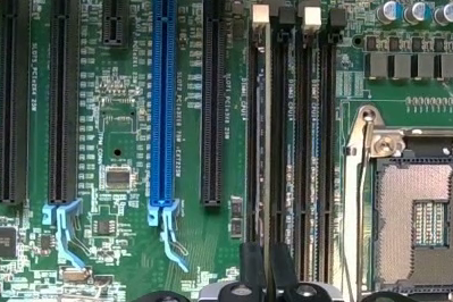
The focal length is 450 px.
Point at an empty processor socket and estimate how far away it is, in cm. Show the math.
Pixel: (435, 226)
Opposite edges: (429, 292), (430, 162)
Span in the image = √((430 - 429)² + (292 - 162)²) = 130 px
Physical span ≈ 5.7 cm
Depth = focal length × physical span / span in the image = 450 × 5.7 / 130 = 19.7 cm
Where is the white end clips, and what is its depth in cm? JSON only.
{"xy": [260, 16], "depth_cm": 17.5}
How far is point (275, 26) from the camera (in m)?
0.19
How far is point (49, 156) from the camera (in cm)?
18.4
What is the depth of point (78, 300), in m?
0.18
